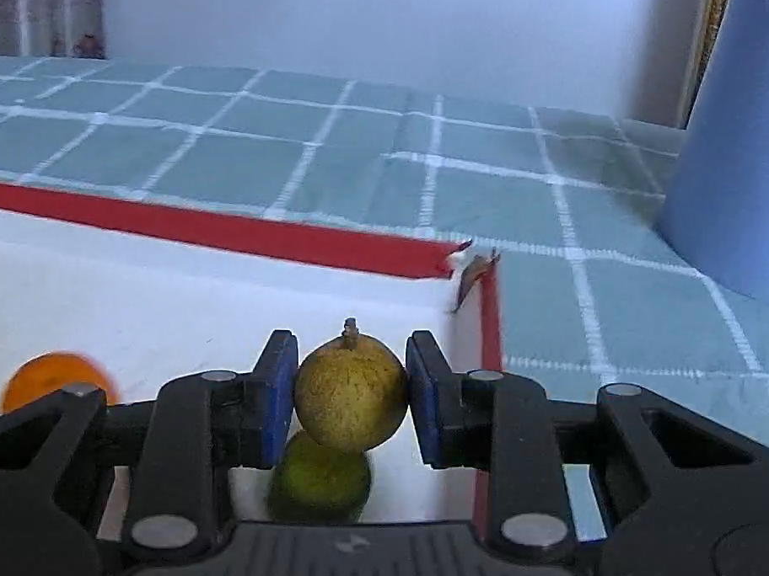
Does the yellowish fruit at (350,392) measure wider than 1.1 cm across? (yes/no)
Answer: Yes
